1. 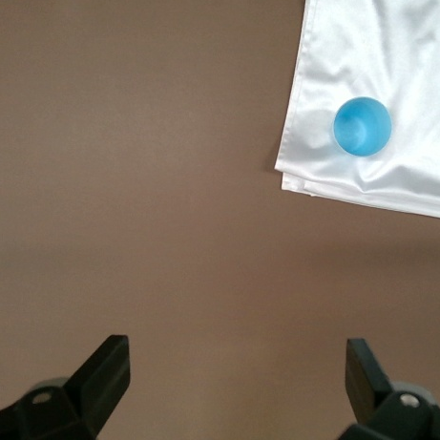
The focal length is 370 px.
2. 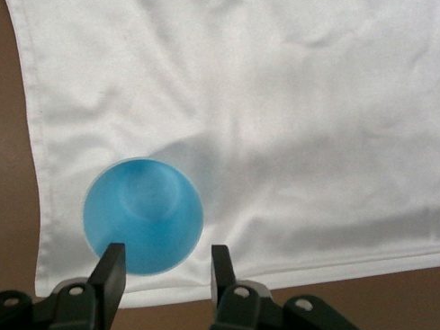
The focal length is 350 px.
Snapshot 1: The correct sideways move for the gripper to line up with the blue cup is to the right.
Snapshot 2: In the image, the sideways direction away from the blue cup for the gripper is right.
